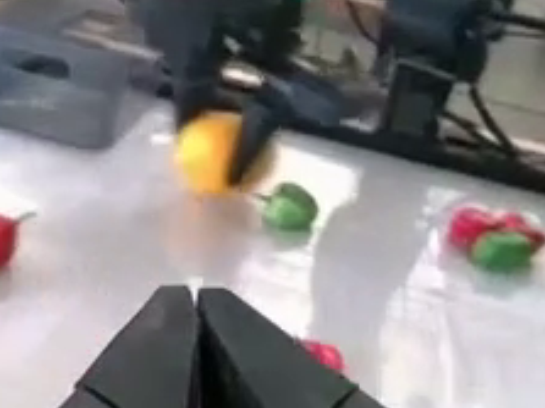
> Report the depth value at point (x=191, y=365).
A) 80 mm B) 52 mm
A
> Report the depth value at point (x=309, y=379).
A) 48 mm B) 125 mm C) 202 mm D) 77 mm
D
> Report the depth value at point (x=189, y=186).
A) 1083 mm B) 573 mm C) 160 mm D) 303 mm
B
> Report the depth value at point (x=169, y=238).
A) 329 mm B) 494 mm C) 742 mm D) 1114 mm
B
> Report the depth value at point (x=260, y=367).
A) 52 mm B) 81 mm
B
> Report the depth value at point (x=69, y=67).
A) 1165 mm B) 136 mm C) 569 mm D) 278 mm
C
